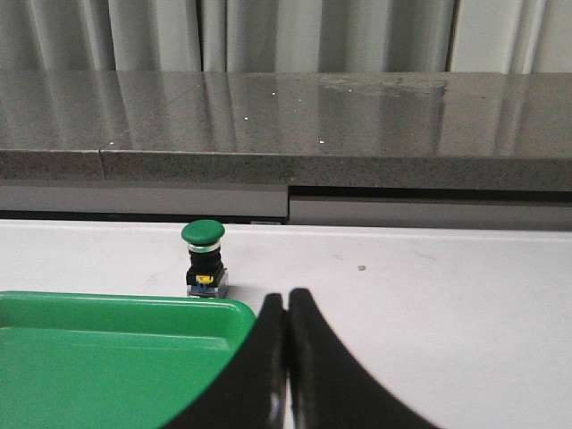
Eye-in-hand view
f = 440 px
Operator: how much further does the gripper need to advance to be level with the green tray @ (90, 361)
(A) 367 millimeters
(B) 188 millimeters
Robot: (B) 188 millimeters
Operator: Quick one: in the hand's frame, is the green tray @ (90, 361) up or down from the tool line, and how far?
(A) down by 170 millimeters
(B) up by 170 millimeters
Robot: (A) down by 170 millimeters
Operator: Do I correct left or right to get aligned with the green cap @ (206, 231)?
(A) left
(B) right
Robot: (A) left
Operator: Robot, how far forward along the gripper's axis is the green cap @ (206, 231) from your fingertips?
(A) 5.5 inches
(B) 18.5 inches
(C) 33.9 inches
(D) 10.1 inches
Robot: (D) 10.1 inches
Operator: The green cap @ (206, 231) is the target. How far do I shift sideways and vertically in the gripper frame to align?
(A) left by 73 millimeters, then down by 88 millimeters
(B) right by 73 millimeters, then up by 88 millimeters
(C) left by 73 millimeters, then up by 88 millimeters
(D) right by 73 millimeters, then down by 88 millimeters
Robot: (A) left by 73 millimeters, then down by 88 millimeters
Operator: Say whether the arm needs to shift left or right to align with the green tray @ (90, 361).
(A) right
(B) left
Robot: (B) left
